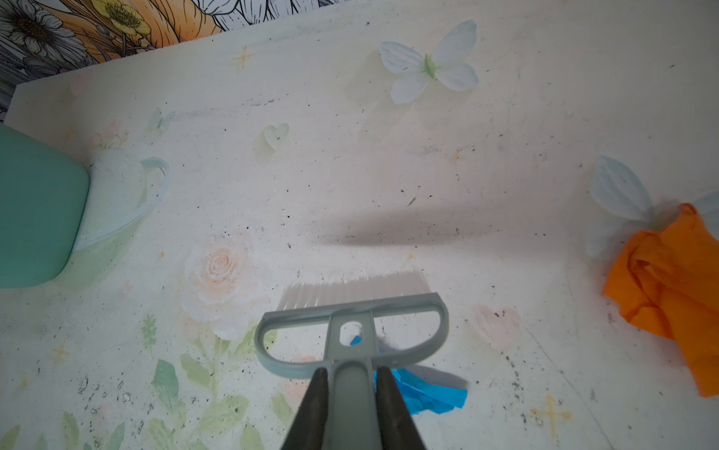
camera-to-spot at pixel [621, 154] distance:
21.0 cm
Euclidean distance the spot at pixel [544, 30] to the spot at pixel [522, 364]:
29.3 cm
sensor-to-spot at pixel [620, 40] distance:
22.8 cm
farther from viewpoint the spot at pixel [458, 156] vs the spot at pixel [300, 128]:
the spot at pixel [300, 128]
